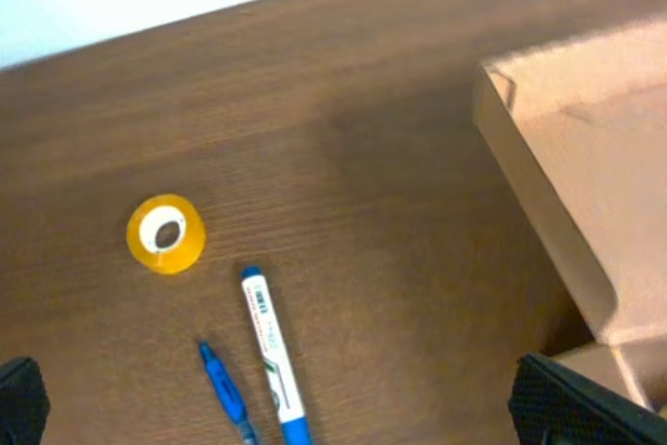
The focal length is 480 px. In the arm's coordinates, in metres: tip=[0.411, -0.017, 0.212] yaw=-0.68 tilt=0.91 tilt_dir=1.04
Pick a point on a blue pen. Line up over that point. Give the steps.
Blue pen: at (227, 392)
Going straight down, the gripper lands at: (346, 418)
Gap right in the image ≈ -0.073 m
Gap up in the image ≈ 0.014 m
Image right, in the arm's axes = (cos(yaw), sin(yaw)) = (cos(-0.68), sin(-0.68)) = (0.778, -0.629)
Image up, in the arm's axes = (-sin(yaw), cos(yaw)) = (0.629, 0.778)
Move = gap right × image right + gap up × image up = -0.073 × (0.778, -0.629) + 0.014 × (0.629, 0.778) = (-0.048, 0.057) m
Goal = tip + move = (0.411, -0.017) + (-0.048, 0.057) = (0.363, 0.040) m
Length of the move = √((-0.048)² + 0.057²) = 0.075 m
Lined up before moving (within 0.02 m)? 0.075 ≥ 0.02, so no
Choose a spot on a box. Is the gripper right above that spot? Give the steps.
Box: at (616, 108)
Going straight down, the gripper lands at: (346, 418)
Gap right in the image ≈ 0.160 m
Gap up in the image ≈ 0.154 m
Image right, in the arm's axes = (cos(yaw), sin(yaw)) = (cos(-0.68), sin(-0.68)) = (0.778, -0.629)
Image up, in the arm's axes = (-sin(yaw), cos(yaw)) = (0.629, 0.778)
Move = gap right × image right + gap up × image up = 0.160 × (0.778, -0.629) + 0.154 × (0.629, 0.778) = (0.221, 0.019) m
Goal = tip + move = (0.411, -0.017) + (0.221, 0.019) = (0.632, 0.002) m
Length of the move = √(0.221² + 0.019²) = 0.222 m
Lined up (within 0.02 m)? 0.222 ≥ 0.02, so no
